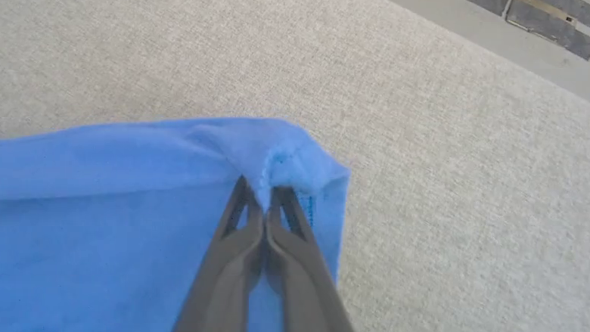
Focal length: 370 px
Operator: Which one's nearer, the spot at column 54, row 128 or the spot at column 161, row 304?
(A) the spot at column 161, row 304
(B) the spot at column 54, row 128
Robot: (A)
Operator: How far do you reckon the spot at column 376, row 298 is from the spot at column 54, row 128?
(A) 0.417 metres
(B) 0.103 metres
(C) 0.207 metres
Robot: (C)
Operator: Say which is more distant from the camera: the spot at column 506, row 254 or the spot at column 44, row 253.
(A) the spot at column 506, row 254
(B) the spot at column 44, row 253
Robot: (A)
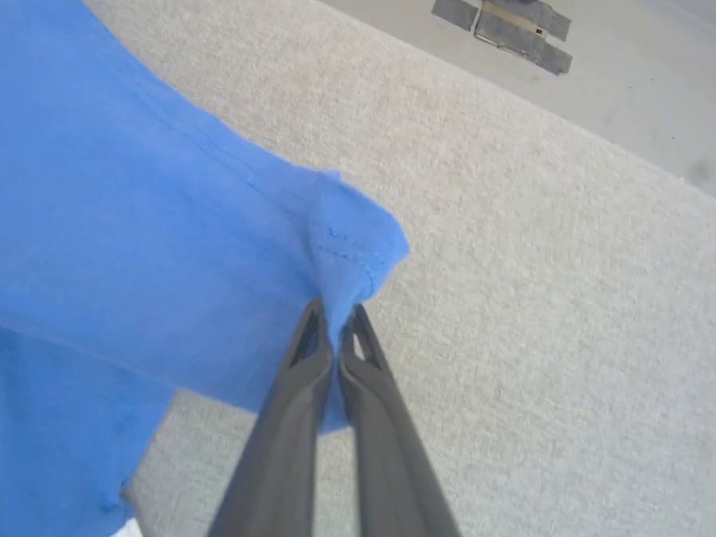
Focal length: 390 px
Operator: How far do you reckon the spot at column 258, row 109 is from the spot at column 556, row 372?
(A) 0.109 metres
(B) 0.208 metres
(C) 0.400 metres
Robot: (B)
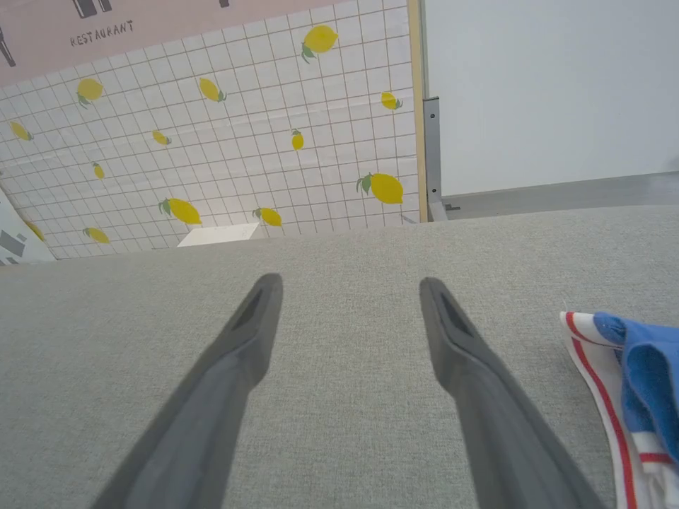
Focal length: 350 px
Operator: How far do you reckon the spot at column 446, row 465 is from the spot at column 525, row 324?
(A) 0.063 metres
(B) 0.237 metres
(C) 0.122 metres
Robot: (C)
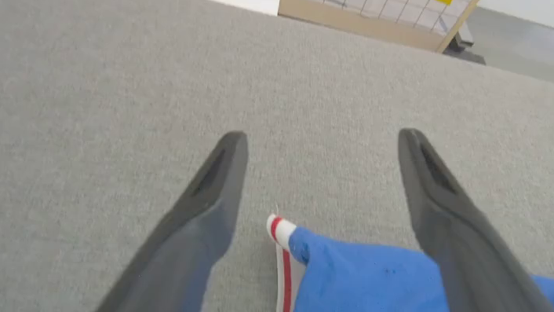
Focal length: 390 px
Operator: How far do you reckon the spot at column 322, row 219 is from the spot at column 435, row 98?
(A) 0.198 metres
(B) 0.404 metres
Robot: (A)
